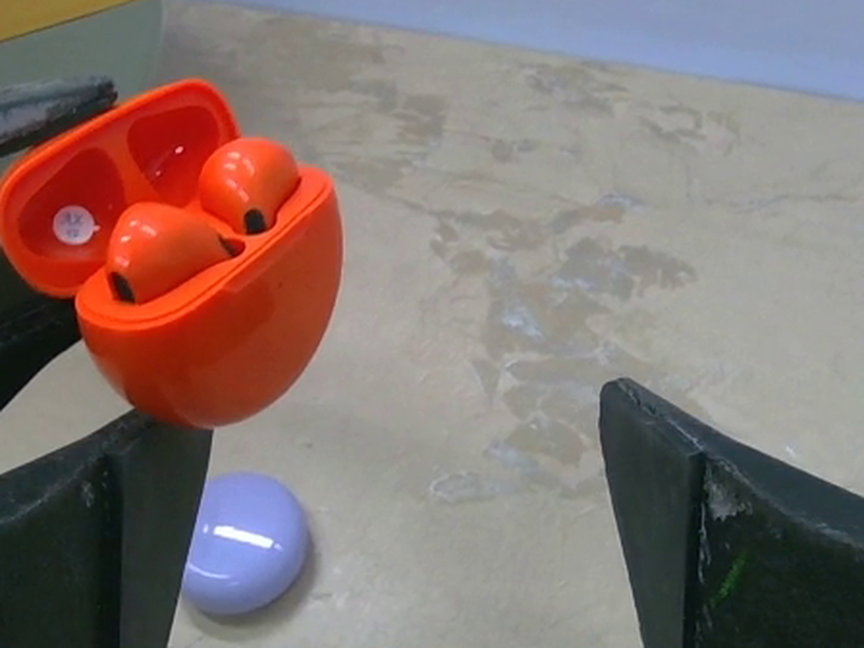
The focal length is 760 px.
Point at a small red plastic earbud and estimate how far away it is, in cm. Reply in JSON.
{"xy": [249, 176], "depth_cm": 11.8}
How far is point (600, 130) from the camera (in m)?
0.44
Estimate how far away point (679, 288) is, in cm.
35.0
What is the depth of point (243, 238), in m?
0.11
